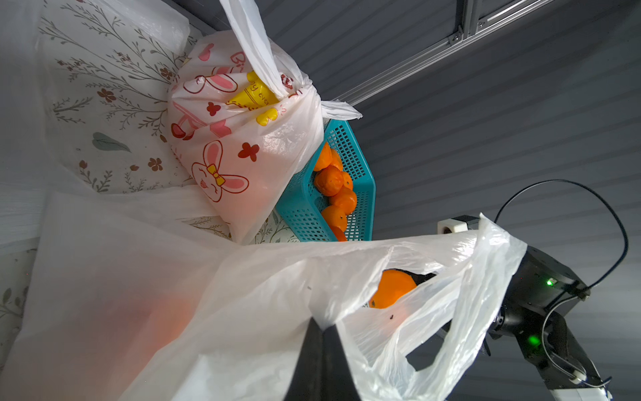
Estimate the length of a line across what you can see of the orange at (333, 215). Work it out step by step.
Real size ≈ 6.9 cm
Opposite edges: (325, 207), (346, 228)
Apparent size = √((346 - 325)² + (228 - 207)²) = 30 px
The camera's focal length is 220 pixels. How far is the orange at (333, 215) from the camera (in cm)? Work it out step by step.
Depth = focal length × real size / apparent size = 220 × 6.9 / 30 = 50.6 cm
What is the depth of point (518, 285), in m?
0.285
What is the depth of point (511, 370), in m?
0.619
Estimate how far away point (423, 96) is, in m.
0.701
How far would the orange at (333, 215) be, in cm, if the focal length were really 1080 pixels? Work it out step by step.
Depth = focal length × real size / apparent size = 1080 × 6.9 / 30 = 248.4 cm
